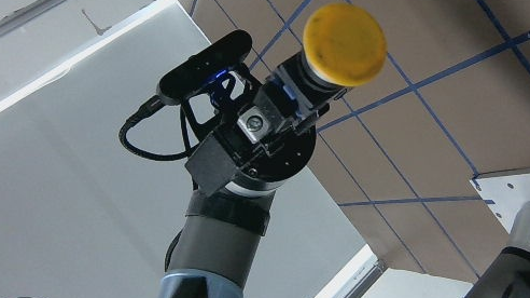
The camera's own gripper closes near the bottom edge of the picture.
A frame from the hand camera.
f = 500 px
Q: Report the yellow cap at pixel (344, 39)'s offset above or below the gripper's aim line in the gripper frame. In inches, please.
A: You'd move 3 inches up.
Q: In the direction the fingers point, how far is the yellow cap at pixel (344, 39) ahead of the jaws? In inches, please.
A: 3 inches from the fingertips.
